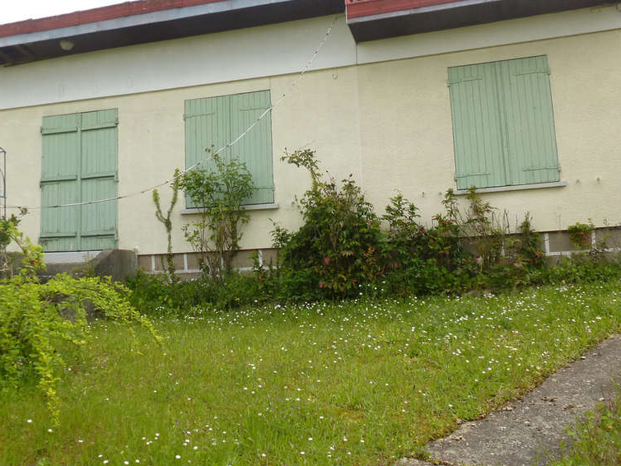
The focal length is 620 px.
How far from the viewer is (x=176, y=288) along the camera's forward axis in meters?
8.79

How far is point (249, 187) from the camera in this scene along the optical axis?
351 inches

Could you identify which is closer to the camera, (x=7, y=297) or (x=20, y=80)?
(x=7, y=297)

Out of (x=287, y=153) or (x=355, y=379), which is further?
(x=287, y=153)

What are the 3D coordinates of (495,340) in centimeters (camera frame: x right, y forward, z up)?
(161, 559, -93)

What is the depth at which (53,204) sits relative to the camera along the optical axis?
969cm

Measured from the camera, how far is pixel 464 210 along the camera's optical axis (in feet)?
27.5

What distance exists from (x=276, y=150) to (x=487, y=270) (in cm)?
335

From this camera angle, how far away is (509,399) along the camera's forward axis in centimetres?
432

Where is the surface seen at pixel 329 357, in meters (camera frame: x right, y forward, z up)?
(0.15, 5.35, -1.05)

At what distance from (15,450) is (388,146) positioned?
20.9 feet

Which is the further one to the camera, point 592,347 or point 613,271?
point 613,271

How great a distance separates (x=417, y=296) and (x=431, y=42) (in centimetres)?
353

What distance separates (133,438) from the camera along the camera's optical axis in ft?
11.9

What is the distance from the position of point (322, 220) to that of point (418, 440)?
4.74 metres

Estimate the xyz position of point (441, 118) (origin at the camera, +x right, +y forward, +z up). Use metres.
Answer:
(1.79, 8.58, 1.57)

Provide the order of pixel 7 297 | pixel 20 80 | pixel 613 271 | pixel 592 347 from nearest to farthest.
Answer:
pixel 7 297, pixel 592 347, pixel 613 271, pixel 20 80

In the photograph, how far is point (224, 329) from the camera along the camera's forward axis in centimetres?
684

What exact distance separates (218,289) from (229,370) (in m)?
3.69

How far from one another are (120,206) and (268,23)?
11.8 feet

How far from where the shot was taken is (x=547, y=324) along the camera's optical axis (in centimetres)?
596

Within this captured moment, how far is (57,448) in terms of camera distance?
3.55 metres

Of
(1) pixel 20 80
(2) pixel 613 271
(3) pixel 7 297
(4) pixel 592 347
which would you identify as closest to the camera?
(3) pixel 7 297
